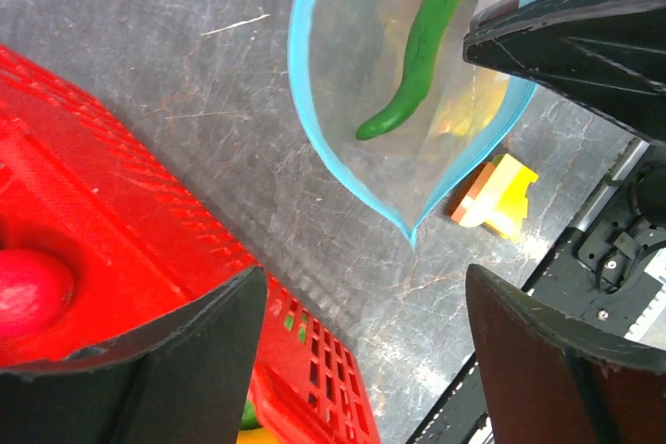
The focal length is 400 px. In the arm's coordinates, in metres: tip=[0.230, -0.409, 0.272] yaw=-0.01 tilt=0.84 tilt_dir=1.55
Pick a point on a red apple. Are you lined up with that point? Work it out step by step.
Red apple: at (21, 279)
Where the gripper would land if it went straight down: (366, 231)
Offset right in the image: about -0.297 m
Offset up in the image: about -0.035 m
Image right, in the arm's axes = (cos(yaw), sin(yaw)) = (cos(-0.01), sin(-0.01)) = (1.000, -0.010)
Image up, in the arm's axes = (-sin(yaw), cos(yaw)) = (0.010, 1.000)
Move = offset right * image right + offset up * image up = -0.297 * (1.000, -0.010) + (-0.035) * (0.010, 1.000) = (-0.297, -0.032) m
New position = tip + move = (0.230, -0.409) + (-0.297, -0.032) = (-0.067, -0.441) m
Length of the move = sqrt((-0.297)^2 + (-0.032)^2) = 0.299 m
Lined up (within 0.02 m)? 0.299 >= 0.02, so no
